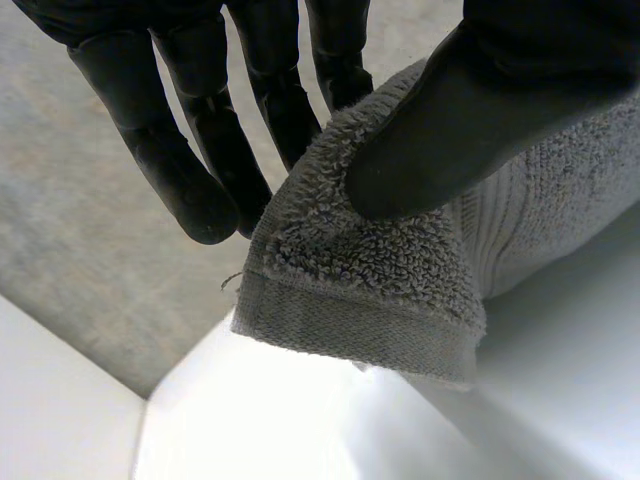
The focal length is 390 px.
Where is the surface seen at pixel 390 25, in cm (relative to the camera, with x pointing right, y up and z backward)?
(13.4, 42.1, -75.2)

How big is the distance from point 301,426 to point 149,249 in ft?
1.46

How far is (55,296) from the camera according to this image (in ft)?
2.12

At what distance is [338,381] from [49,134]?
0.58 meters

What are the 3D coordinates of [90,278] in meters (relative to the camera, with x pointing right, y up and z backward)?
(-0.389, -0.059, -0.658)

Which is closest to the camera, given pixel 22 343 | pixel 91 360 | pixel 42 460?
pixel 42 460

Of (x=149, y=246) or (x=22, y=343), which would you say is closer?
(x=22, y=343)

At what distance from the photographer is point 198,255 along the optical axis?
706 millimetres

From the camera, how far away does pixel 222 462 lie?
16.10 inches

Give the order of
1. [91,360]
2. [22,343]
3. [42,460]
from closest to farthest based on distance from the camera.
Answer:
[42,460] → [22,343] → [91,360]

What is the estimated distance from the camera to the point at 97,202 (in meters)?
0.64

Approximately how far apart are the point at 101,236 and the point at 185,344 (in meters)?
0.24

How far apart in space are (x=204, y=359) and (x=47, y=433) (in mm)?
228

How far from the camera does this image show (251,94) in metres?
0.69

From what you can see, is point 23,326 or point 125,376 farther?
point 125,376

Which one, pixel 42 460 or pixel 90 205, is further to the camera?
pixel 90 205

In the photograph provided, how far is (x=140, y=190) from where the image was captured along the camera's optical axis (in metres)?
0.66

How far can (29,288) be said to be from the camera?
0.63 m

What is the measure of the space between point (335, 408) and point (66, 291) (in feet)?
1.73

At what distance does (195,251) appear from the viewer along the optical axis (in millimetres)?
704

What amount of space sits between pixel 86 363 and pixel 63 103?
16.62 inches

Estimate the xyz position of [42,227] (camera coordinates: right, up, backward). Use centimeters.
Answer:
(-44.7, 2.5, -62.5)

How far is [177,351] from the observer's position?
0.72 meters
